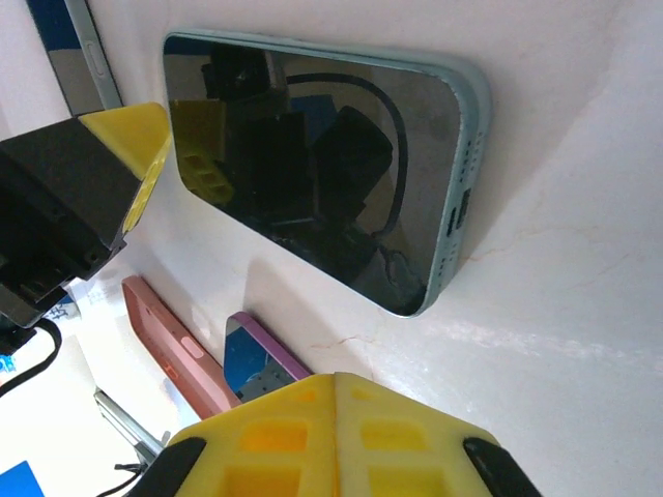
* **far object the point at (133, 239) vs the point at (488, 104):** The point at (133, 239)
* **straight-line distance the point at (388, 331) to the point at (138, 77):** 7.7 in
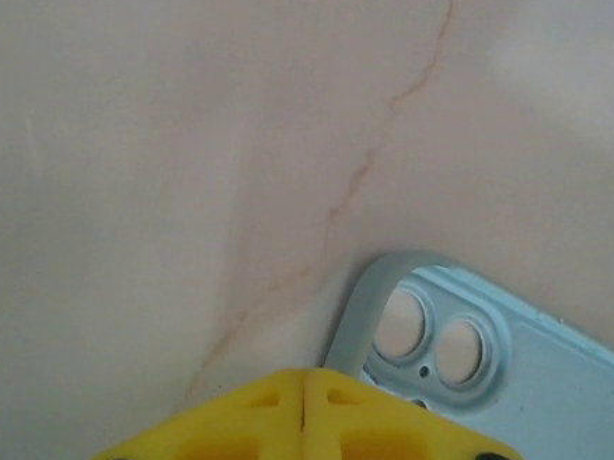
* **far object the point at (35, 377) vs the point at (513, 233):** The point at (513, 233)
* **straight-line distance the point at (513, 233) to the point at (356, 223):** 1.8 in
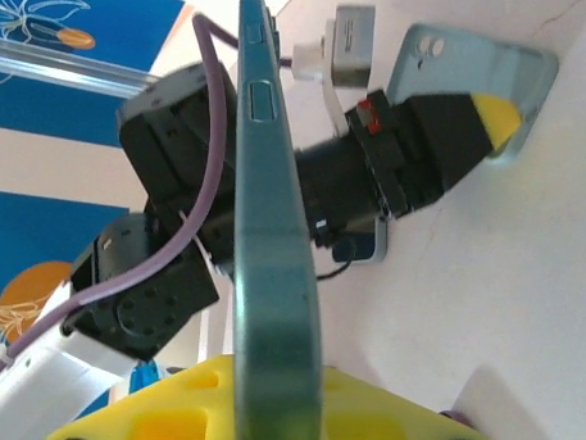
* **far object the point at (417, 40) vs the point at (414, 113):** The point at (417, 40)
* **straight-line distance the point at (22, 372) to the point at (208, 63):** 8.3 in
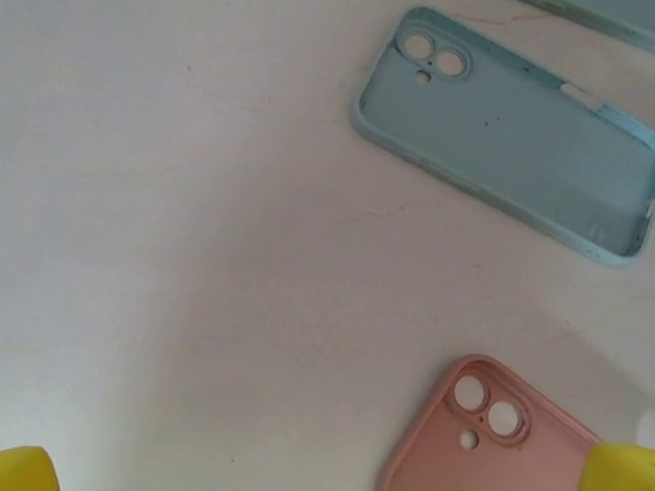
* **far object the point at (295, 206) vs the point at (34, 490):** The point at (295, 206)
* **straight-line distance the point at (432, 107) to the point at (185, 113):** 4.5 in
